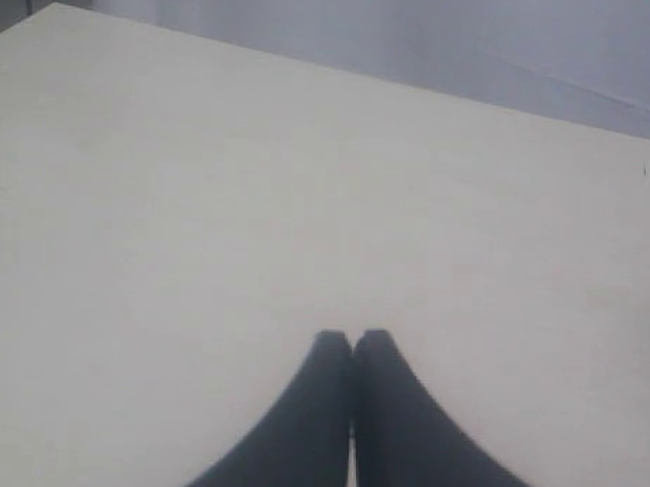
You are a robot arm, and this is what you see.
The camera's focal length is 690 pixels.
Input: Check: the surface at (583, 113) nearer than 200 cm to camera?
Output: Yes.
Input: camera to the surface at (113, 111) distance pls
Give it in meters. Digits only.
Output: 0.533
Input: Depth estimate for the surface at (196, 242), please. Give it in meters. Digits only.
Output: 0.425
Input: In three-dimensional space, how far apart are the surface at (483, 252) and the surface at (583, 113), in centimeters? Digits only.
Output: 62.1
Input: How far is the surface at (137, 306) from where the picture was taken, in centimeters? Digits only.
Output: 37.6
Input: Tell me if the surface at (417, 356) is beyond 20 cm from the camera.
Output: Yes.
